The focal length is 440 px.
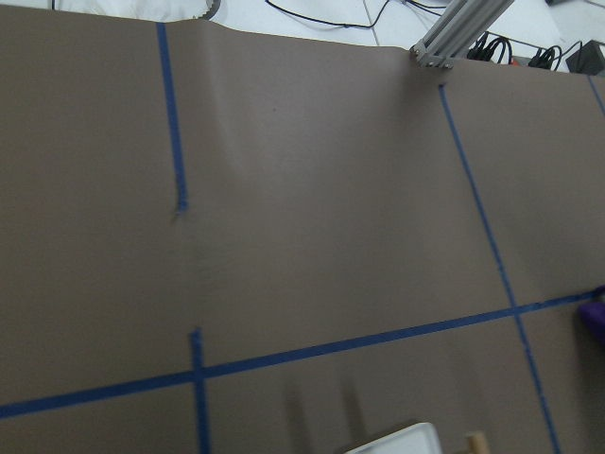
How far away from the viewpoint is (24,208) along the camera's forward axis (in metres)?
0.38

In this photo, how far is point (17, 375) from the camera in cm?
33.8

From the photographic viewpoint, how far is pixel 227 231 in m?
0.45

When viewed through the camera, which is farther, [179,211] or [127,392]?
[179,211]

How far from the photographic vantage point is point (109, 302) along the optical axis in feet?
1.25

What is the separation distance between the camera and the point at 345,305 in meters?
0.47

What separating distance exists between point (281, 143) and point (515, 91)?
0.46 meters

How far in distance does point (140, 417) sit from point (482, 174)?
53.1 centimetres

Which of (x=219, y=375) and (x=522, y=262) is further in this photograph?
(x=522, y=262)

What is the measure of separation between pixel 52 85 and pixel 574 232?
0.71 m

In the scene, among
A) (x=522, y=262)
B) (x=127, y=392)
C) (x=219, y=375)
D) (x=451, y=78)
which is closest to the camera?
(x=127, y=392)

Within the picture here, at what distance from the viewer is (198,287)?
418 millimetres

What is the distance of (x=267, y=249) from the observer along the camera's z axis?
0.46 m

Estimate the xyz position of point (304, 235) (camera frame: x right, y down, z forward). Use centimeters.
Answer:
(0.2, 0.6, 48.3)

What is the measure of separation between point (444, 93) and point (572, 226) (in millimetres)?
281

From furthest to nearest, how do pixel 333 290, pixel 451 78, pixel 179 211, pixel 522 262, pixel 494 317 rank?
pixel 451 78, pixel 522 262, pixel 494 317, pixel 333 290, pixel 179 211

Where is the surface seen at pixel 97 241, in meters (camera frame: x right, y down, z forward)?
(-0.185, 0.011, 0.397)

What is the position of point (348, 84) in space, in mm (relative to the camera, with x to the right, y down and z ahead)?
(61, -195, 592)

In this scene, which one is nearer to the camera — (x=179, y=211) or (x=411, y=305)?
(x=179, y=211)

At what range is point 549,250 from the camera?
63.0 centimetres

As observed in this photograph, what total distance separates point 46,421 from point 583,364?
24.18 inches

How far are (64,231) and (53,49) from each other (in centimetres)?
19.9

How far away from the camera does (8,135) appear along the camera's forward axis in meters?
0.40
